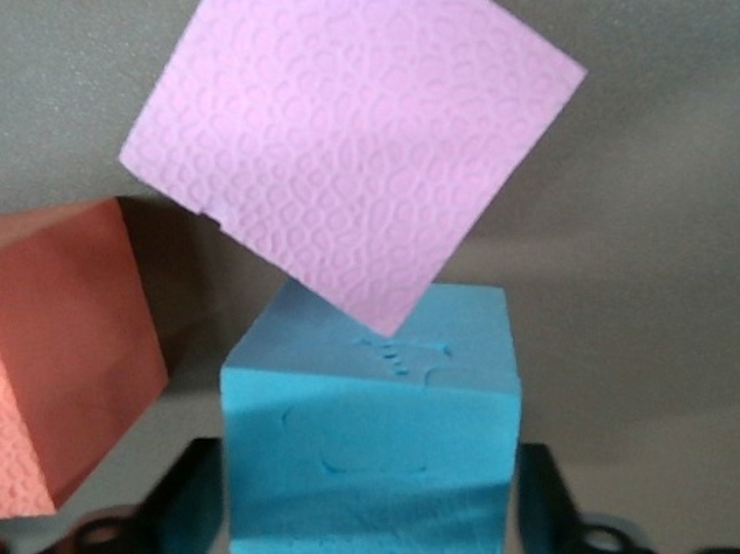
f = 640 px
[request] What is the fingertip distance to the light blue block at (369, 461)? Answer in meters.
[reply] The fingertips are 0.036m from the light blue block at (369, 461).
